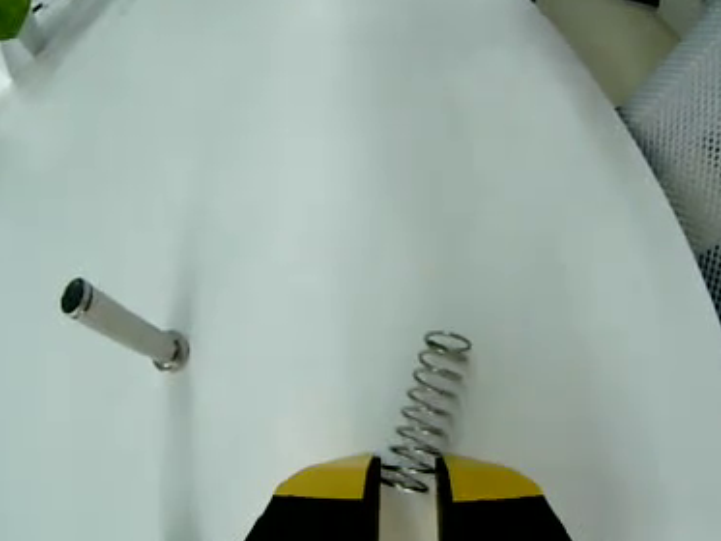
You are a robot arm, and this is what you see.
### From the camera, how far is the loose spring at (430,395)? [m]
0.129 m.

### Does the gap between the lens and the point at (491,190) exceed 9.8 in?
No.

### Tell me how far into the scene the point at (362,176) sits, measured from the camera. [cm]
17.3 cm.

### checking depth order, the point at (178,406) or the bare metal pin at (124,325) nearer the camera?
The bare metal pin at (124,325).

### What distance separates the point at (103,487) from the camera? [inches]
4.9 in.

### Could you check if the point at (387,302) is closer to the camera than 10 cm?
No.

